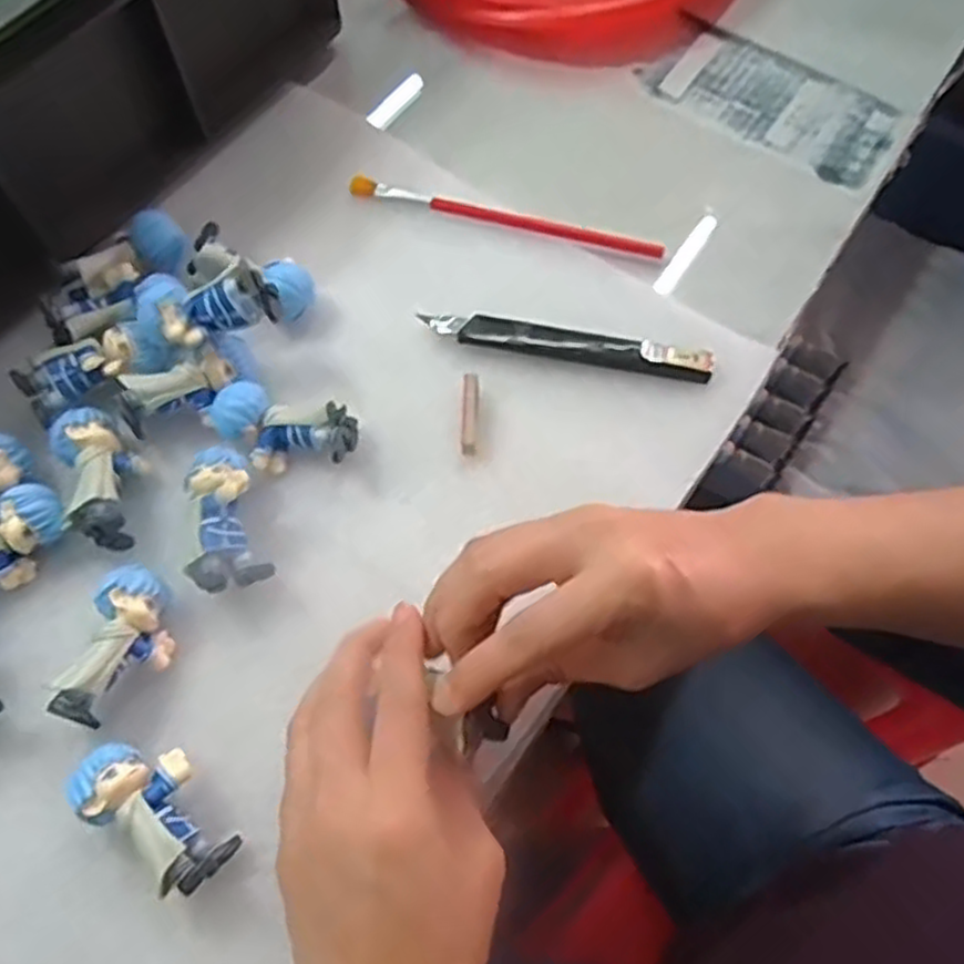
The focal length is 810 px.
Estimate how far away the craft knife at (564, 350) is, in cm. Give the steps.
Edge pixels: (419, 320), (714, 369)
Physical size across the view: about 14.4 cm
Size in pixels = sqrt((714 - 419)^2 + (369 - 320)^2) = 299 px
Depth = focal length * physical size / size in pixels = 810 * 14.4 / 299 = 39.0 cm
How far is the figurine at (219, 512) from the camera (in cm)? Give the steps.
Edge pixels: (208, 448), (243, 586)
Physical size across the view: about 6.0 cm
Size in pixels = sqrt((243 - 208)^2 + (586 - 448)^2) = 142 px
Depth = focal length * physical size / size in pixels = 810 * 6.0 / 142 = 34.2 cm
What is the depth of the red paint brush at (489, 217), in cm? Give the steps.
Edge pixels: (350, 183), (666, 253)
Physical size across the view: about 17.1 cm
Size in pixels = sqrt((666 - 350)^2 + (253 - 183)^2) = 324 px
Depth = focal length * physical size / size in pixels = 810 * 17.1 / 324 = 42.8 cm
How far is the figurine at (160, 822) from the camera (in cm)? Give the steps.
Edge pixels: (94, 749), (217, 872)
Physical size across the view: about 6.3 cm
Size in pixels = sqrt((217 - 94)^2 + (872 - 749)^2) = 174 px
Depth = focal length * physical size / size in pixels = 810 * 6.3 / 174 = 29.3 cm
